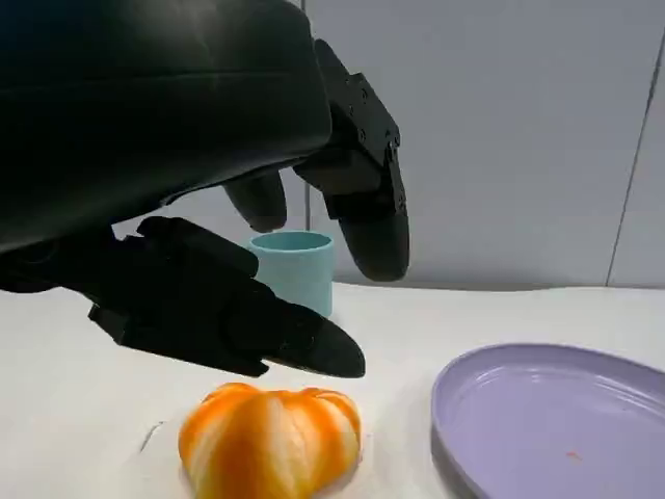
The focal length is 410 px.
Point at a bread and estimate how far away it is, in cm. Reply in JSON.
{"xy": [271, 442], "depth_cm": 20.7}
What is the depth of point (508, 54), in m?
0.453
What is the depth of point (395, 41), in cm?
46.3
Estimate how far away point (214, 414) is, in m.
0.228
